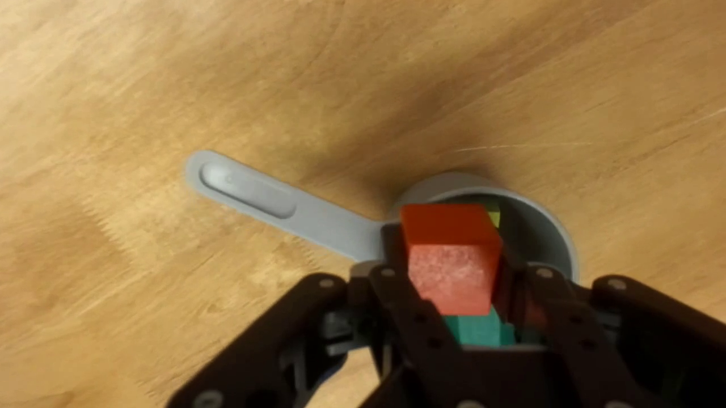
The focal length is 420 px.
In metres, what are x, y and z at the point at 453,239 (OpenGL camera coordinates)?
(0.031, -0.011, -0.144)

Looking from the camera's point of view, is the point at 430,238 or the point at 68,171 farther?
the point at 68,171

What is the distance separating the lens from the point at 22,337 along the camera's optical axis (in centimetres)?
23.3

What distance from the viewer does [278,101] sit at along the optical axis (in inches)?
7.91

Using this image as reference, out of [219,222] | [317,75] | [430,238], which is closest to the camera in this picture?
[430,238]

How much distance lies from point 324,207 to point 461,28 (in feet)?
0.358

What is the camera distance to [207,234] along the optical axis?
0.728ft

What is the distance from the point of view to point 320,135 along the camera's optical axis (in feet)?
0.686

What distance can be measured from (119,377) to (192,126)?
0.161 m

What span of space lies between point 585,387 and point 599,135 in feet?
0.613

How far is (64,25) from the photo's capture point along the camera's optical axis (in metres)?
0.181

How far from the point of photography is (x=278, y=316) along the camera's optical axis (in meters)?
0.104

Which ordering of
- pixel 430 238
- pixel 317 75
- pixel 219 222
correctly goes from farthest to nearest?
pixel 219 222 → pixel 317 75 → pixel 430 238

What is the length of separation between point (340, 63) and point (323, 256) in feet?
0.338

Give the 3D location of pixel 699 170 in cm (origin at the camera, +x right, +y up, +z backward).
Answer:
(19.1, 2.0, -23.7)

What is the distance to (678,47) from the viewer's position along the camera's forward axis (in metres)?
0.211

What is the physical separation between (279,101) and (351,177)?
52mm

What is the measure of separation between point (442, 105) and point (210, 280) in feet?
0.515

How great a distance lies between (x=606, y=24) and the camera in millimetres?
203

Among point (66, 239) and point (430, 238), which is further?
point (66, 239)

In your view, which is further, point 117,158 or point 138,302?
point 138,302

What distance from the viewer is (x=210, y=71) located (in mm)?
193

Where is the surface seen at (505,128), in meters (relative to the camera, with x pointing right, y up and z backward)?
(0.074, 0.041, -0.217)
